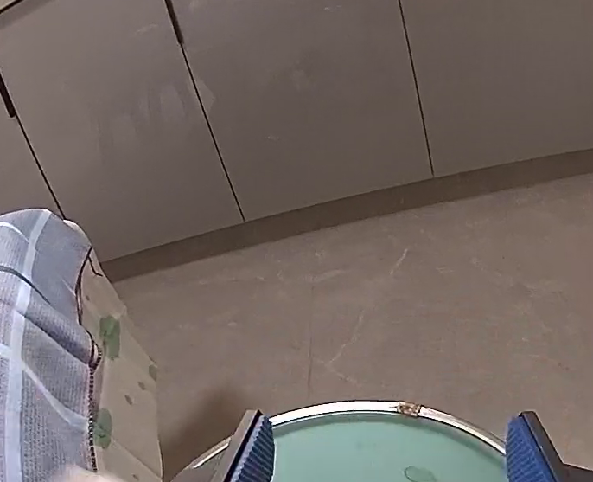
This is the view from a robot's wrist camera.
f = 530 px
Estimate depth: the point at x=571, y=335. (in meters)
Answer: The depth is 0.743 meters.
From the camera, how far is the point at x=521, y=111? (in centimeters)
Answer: It's 101.6 centimeters away.
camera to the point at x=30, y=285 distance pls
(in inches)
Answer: I'd say 13.9 inches.
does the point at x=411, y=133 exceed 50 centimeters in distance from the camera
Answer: yes
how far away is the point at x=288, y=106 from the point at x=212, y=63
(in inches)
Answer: approx 6.9 inches
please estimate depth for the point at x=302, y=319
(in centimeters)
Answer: Its depth is about 98.4 centimeters.
